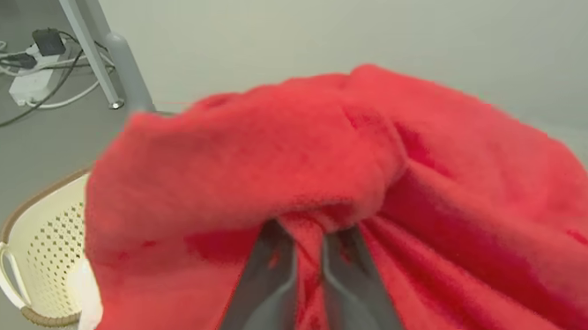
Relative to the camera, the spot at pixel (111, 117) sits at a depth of 100.1 centimeters.
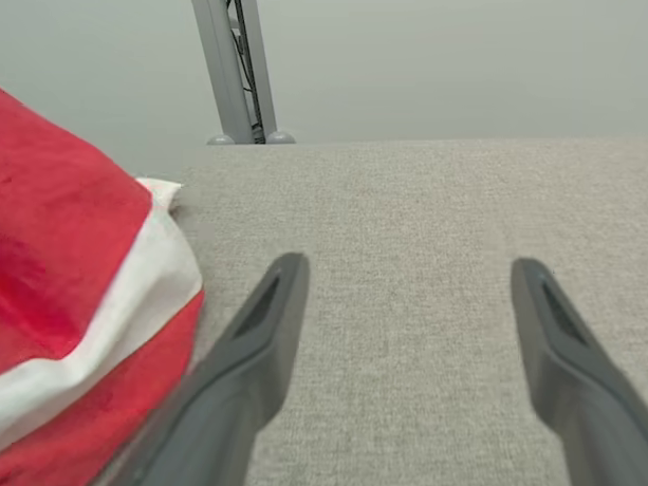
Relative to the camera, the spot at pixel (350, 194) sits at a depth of 30.8 centimeters.
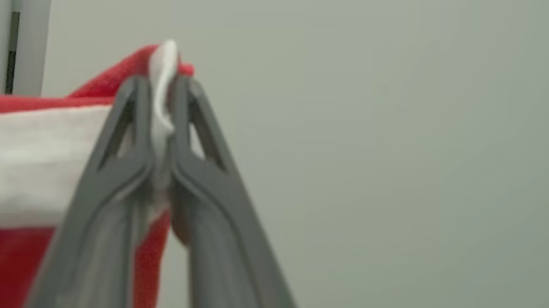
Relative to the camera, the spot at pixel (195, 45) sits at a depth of 51.4 centimeters.
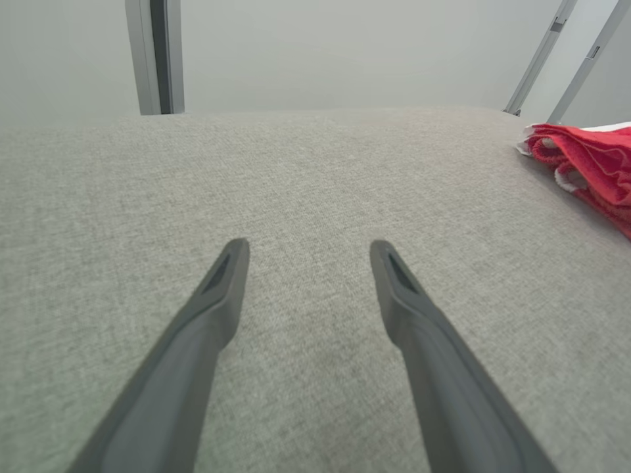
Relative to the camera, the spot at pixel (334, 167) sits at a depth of 20.5 centimeters.
